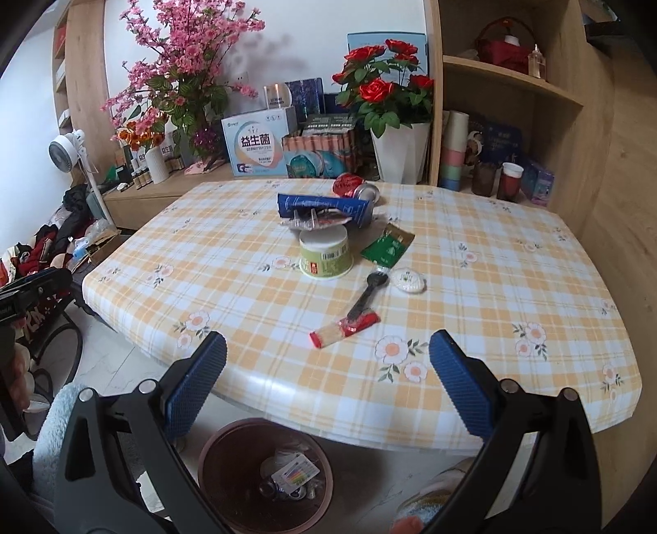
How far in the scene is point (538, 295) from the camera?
0.993 ft

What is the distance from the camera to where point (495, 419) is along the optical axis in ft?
0.18

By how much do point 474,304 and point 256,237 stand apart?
0.40 metres

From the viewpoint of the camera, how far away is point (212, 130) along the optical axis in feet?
3.22

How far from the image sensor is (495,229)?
0.45 metres

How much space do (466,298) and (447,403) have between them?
0.533ft

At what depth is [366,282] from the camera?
36.4cm

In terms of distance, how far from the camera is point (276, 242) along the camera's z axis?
1.514 feet

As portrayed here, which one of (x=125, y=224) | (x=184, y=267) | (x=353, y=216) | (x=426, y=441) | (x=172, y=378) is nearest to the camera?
(x=172, y=378)

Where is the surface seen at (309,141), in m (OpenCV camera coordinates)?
(-0.054, -0.345, 0.656)

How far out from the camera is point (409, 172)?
64.8 centimetres

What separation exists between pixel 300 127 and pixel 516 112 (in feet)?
2.64

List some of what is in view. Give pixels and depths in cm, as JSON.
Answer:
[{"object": "red stick packet", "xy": [343, 325], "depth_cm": 29.9}, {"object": "colourful packet", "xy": [296, 473], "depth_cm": 47.0}, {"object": "desk", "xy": [472, 288], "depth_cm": 33.5}, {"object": "brown bin", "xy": [230, 460], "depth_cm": 40.8}, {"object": "black spoon", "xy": [367, 292], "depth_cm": 33.7}]

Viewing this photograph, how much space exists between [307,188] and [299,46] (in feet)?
2.27

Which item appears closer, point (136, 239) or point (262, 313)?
point (262, 313)

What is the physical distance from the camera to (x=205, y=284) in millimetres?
386

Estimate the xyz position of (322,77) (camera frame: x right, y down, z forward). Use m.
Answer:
(-0.024, -0.739, 0.811)

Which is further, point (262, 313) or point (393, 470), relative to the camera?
point (393, 470)
